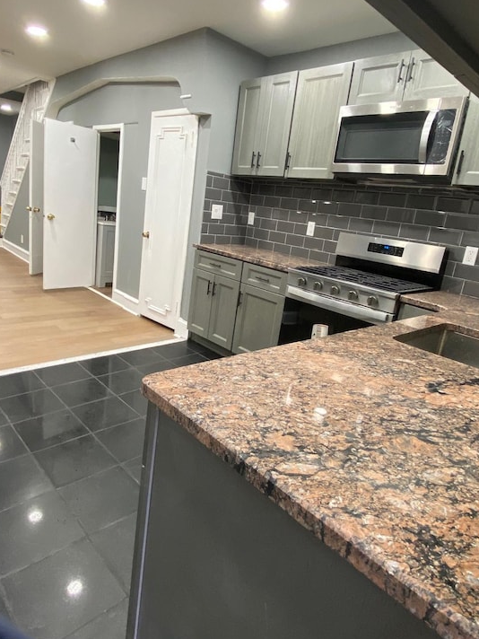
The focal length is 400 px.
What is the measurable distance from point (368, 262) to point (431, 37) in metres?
2.47

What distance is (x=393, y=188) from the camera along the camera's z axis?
2.80m

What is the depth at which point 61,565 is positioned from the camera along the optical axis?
1.41m

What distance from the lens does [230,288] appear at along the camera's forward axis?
3.20 meters

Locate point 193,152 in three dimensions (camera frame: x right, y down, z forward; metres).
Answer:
(-0.42, -1.51, 3.49)

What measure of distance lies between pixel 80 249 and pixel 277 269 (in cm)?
319

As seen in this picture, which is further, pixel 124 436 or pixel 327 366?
pixel 124 436

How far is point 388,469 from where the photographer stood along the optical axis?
0.64 metres

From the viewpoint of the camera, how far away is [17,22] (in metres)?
3.48

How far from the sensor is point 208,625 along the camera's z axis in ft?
2.53

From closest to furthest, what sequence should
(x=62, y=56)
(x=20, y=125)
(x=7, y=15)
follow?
(x=7, y=15), (x=62, y=56), (x=20, y=125)

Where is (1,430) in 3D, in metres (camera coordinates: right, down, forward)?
(-1.25, 0.58, 2.08)

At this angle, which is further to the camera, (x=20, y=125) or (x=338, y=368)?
(x=20, y=125)

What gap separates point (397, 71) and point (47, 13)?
291cm

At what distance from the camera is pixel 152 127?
386 centimetres

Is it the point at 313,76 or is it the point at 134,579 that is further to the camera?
the point at 313,76

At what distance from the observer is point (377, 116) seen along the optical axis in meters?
2.44

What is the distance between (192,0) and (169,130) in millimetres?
1162

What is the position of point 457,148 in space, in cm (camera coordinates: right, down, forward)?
(121, -95, 218)

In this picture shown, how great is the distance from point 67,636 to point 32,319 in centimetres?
306

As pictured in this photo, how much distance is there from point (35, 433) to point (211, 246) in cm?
199

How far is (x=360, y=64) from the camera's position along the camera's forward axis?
2.56 metres

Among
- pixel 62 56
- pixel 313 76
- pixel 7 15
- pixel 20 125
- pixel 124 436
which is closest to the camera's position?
pixel 124 436
